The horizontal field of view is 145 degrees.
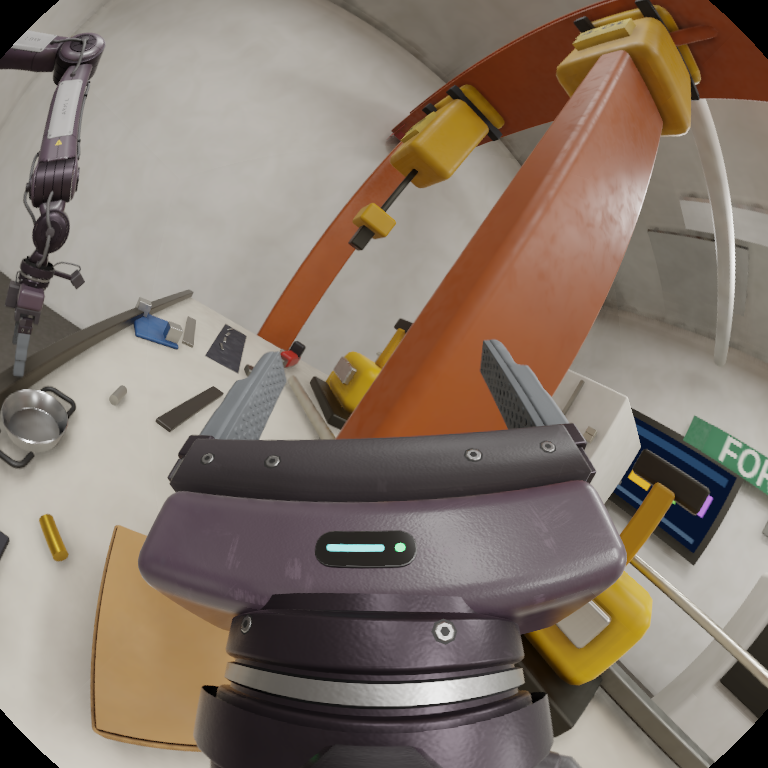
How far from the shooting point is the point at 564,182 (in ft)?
0.942

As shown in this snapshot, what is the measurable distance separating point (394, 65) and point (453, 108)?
66.24 inches

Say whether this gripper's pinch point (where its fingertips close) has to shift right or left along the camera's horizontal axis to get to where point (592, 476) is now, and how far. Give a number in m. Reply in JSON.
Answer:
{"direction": "right", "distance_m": 0.066}

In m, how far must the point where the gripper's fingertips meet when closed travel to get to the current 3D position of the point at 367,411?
0.208

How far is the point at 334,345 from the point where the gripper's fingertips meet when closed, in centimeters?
259.9

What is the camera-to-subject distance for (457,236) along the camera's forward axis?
2741mm

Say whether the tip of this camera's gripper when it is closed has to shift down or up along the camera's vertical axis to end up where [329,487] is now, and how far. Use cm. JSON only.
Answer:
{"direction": "down", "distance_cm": 3.6}

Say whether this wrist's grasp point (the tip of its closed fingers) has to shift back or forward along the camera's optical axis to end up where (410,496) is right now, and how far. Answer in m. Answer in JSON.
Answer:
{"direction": "back", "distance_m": 0.101}

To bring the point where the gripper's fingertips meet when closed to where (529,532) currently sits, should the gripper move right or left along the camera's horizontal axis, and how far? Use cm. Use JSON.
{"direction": "right", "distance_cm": 3.0}

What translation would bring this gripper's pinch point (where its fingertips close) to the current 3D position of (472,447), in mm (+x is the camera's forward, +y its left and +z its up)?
(-91, -24, -29)

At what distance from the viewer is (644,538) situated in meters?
0.393

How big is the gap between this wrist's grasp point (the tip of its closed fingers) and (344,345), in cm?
262.1

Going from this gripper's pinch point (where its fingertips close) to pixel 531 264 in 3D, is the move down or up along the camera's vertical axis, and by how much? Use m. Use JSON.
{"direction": "up", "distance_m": 0.129}

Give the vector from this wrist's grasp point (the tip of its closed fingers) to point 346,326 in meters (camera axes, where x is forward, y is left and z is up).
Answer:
(2.515, 0.336, 0.504)

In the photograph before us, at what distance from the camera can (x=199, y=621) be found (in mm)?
164

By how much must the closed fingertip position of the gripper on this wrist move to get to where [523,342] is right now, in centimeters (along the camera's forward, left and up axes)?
(18.6, -17.6, 3.9)

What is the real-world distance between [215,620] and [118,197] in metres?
3.003

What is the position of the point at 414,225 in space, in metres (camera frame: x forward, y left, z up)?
(2.546, -0.284, 1.473)

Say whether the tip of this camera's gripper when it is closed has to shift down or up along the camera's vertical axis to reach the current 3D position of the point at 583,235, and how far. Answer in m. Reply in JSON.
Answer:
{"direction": "up", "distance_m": 0.198}

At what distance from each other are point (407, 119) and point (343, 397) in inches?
86.53
